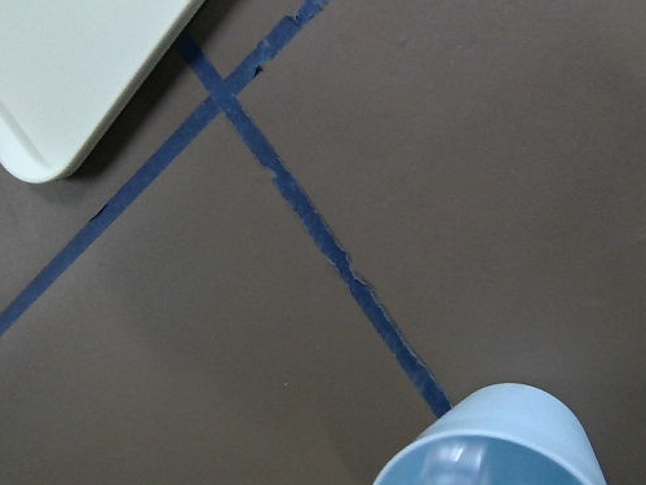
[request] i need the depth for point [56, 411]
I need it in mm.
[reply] 346 millimetres
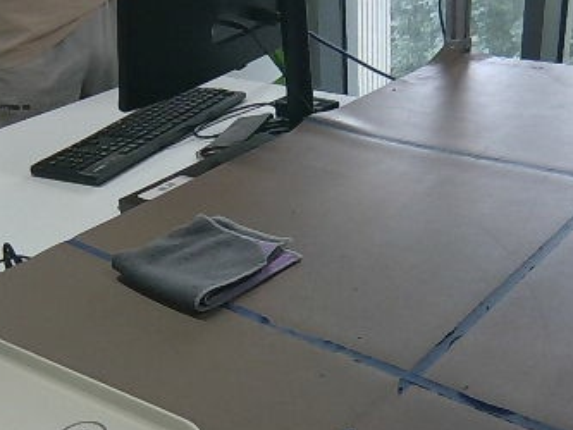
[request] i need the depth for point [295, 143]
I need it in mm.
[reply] 1015 millimetres
